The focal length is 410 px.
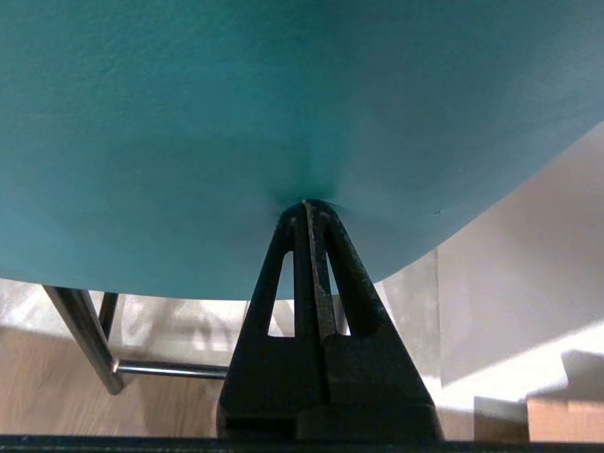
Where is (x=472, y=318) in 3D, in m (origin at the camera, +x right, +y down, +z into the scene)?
(0.256, 0.139, 0.634)

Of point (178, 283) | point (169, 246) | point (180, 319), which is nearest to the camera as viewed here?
point (169, 246)

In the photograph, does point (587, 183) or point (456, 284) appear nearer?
point (587, 183)

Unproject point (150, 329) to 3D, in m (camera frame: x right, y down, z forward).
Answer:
(-0.304, 0.208, 0.798)

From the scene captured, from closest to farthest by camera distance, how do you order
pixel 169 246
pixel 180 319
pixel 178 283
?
1. pixel 169 246
2. pixel 178 283
3. pixel 180 319

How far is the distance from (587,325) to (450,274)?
0.356 meters

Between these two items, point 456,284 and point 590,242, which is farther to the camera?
point 456,284

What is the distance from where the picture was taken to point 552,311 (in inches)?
17.71

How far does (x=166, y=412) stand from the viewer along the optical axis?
726 mm

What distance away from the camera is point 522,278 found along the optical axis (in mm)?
519

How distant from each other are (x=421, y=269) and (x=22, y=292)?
0.851 meters

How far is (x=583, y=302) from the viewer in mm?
408

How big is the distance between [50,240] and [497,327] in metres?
0.548

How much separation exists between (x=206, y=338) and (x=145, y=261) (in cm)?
65.7

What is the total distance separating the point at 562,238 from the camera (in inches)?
18.01

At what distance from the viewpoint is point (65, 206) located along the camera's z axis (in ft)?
0.481

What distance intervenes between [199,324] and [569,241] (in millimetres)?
638

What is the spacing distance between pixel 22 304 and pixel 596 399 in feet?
3.496

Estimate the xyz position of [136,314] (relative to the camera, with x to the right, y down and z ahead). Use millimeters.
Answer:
(-339, 179, 810)

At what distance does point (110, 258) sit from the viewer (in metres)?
0.185

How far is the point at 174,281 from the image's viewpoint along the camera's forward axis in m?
0.210

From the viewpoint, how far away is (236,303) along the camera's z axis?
2.763ft

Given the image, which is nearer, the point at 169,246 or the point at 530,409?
the point at 169,246
